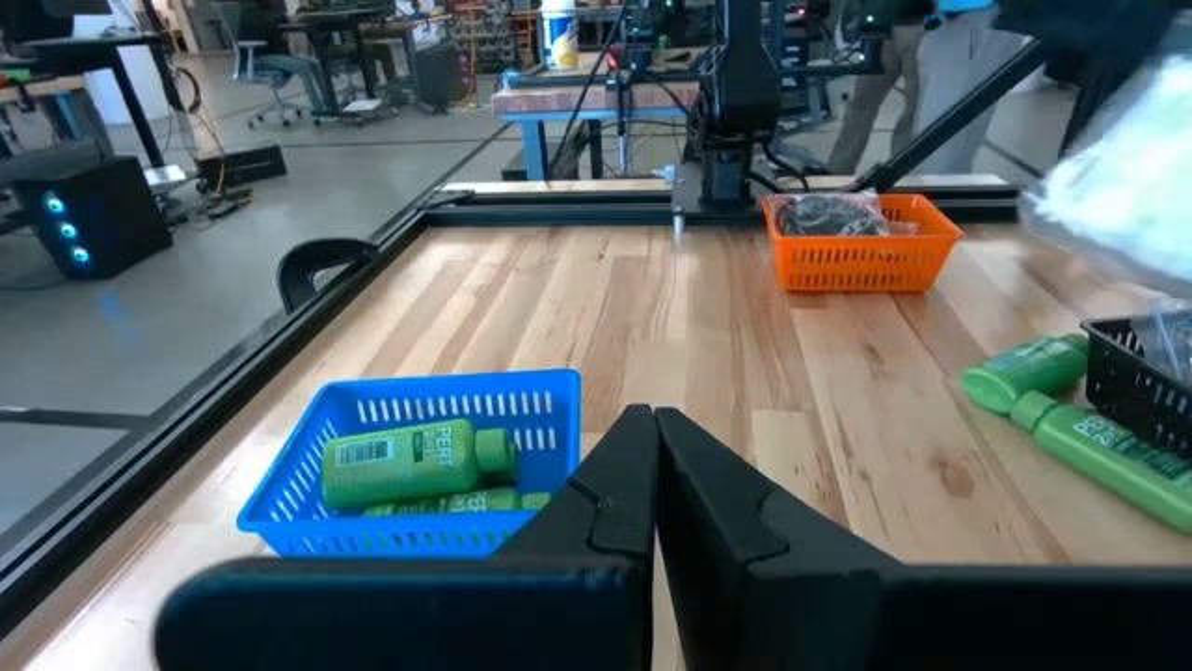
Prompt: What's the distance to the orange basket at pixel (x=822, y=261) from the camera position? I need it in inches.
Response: approximately 20.6 inches

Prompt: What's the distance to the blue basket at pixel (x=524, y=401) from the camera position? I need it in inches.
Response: approximately 14.3 inches

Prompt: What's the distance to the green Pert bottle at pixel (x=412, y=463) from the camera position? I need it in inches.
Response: approximately 12.4 inches

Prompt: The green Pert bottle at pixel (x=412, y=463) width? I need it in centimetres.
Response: approximately 3.7 centimetres

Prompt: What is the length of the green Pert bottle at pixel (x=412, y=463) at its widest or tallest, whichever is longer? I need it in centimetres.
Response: approximately 10.2 centimetres

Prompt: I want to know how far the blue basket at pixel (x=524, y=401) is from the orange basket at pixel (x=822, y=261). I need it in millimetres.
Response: approximately 306 millimetres

